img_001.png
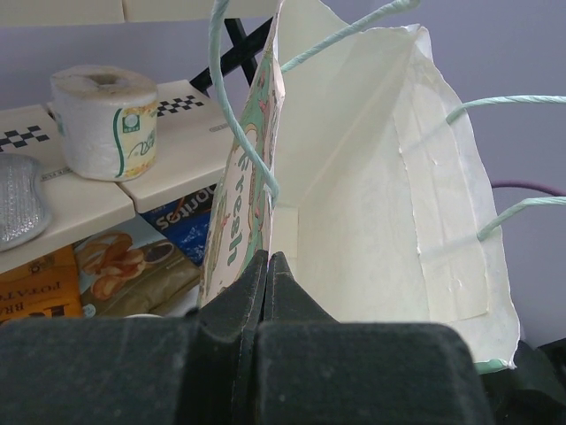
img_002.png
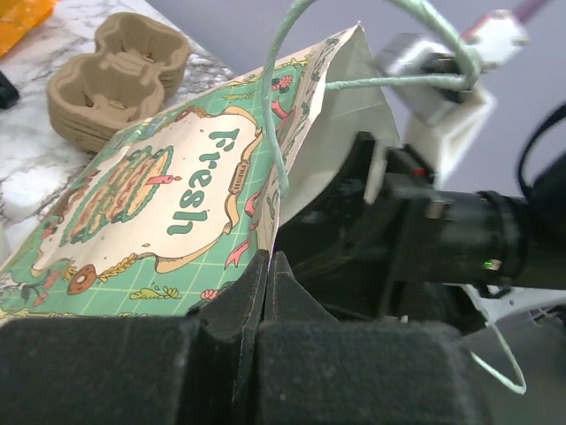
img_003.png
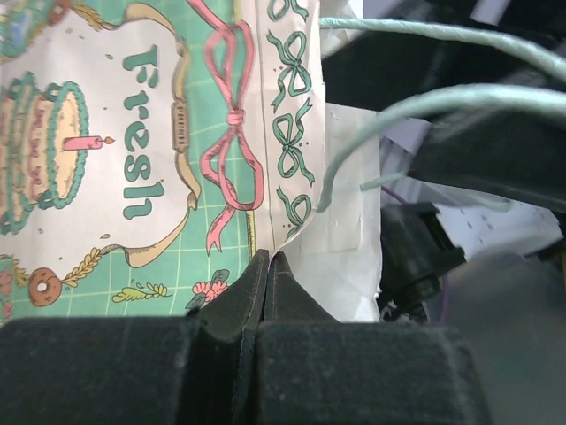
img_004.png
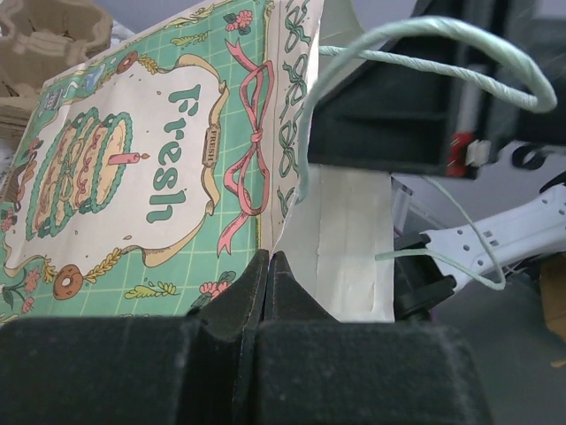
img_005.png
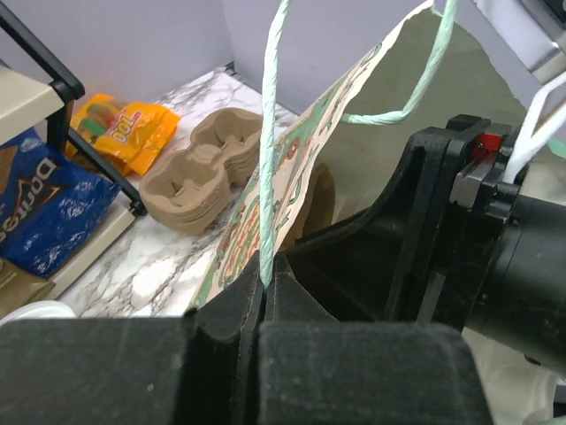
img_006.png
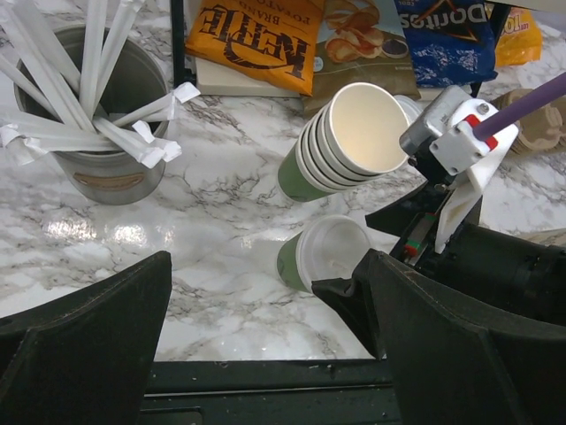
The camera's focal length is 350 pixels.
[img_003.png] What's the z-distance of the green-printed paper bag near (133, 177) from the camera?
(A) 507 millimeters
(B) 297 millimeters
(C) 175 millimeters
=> C
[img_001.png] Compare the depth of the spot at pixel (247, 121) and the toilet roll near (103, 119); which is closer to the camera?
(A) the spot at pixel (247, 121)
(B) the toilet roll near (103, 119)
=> A
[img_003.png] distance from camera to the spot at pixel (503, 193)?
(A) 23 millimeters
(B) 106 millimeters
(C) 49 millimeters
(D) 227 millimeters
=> B
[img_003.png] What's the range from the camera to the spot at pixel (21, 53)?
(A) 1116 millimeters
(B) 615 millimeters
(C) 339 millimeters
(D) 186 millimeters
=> D
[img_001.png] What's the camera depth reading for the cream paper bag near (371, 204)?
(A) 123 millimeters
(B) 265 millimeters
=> B
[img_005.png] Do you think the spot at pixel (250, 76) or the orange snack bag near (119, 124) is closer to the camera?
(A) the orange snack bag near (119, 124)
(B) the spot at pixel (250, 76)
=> A
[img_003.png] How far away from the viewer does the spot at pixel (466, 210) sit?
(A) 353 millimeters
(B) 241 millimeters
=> A
